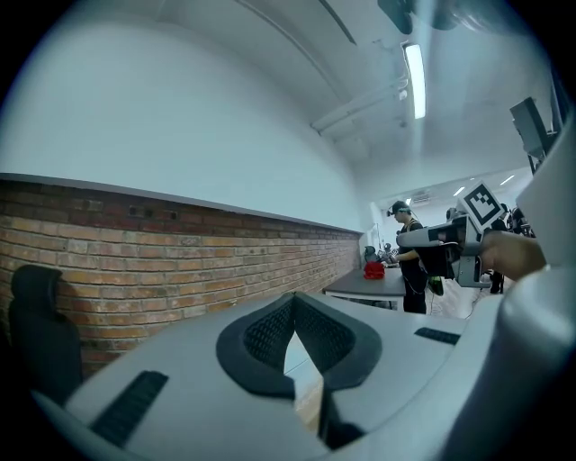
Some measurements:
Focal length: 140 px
Need depth of the spot at pixel [363, 264] from the camera. Measure in cm. -> 254 centimeters
The spot at pixel [310, 346] is how far from the camera, in cm? -> 8 centimeters
what is distance of the spot at pixel [396, 185] to the camera
Measure in cm. -> 225 centimeters
how much behind the spot at pixel [256, 194] is the spot at pixel [357, 135]
Measure in cm. -> 122 centimeters
I want the one farther from the camera, the spot at pixel [321, 261] or the spot at pixel [280, 181]. -> the spot at pixel [321, 261]
So how far is the spot at pixel [321, 261] from the spot at pixel [396, 185], in cm? -> 230 centimeters
